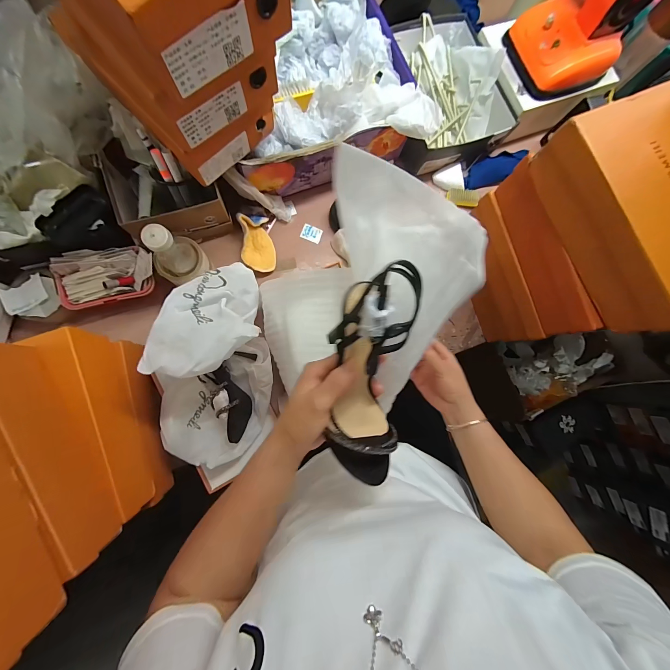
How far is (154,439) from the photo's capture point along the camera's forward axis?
507mm

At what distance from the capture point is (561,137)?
373 millimetres

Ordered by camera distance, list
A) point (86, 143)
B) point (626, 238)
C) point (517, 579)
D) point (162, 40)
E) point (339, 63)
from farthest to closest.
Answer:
point (339, 63) > point (86, 143) > point (626, 238) > point (162, 40) > point (517, 579)

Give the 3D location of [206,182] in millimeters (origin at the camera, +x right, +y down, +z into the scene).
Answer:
(-220, -263, 491)

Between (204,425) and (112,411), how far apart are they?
0.162m

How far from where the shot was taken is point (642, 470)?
107.6 cm

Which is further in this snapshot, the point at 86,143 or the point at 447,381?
the point at 86,143

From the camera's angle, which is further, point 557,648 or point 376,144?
point 376,144

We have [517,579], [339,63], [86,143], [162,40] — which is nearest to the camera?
[517,579]

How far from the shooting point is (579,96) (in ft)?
2.178

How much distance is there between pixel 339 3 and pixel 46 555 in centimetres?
98.8

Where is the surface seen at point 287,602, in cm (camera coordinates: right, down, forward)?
(-3.6, 20.6, 21.9)

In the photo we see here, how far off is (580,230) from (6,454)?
74.0 centimetres

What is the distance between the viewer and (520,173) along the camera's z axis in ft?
1.496

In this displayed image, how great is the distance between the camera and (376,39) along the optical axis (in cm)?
57.6

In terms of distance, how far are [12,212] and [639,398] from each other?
5.614 feet

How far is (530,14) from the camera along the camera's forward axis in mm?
622

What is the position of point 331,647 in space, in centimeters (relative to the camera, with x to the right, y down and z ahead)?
(-0.2, 20.8, 19.0)

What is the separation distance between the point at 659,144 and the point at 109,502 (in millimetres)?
838

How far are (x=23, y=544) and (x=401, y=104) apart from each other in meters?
0.837

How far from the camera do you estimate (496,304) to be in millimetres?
602

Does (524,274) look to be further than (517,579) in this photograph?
Yes

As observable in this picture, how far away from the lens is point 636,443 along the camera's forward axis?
3.482 ft
